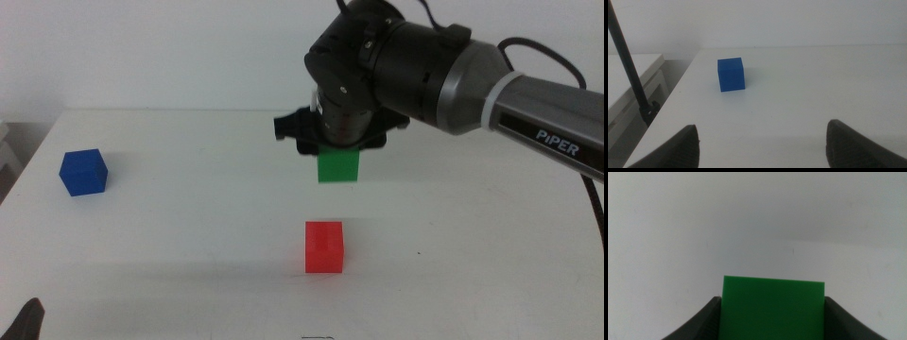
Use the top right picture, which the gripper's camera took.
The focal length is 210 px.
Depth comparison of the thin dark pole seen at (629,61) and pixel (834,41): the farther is pixel (834,41).
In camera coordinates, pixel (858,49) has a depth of 60.9cm.
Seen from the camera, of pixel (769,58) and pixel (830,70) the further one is pixel (769,58).
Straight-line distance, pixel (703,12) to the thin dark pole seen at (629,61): 25.3cm.
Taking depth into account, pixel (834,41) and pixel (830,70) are 16.1cm apart.
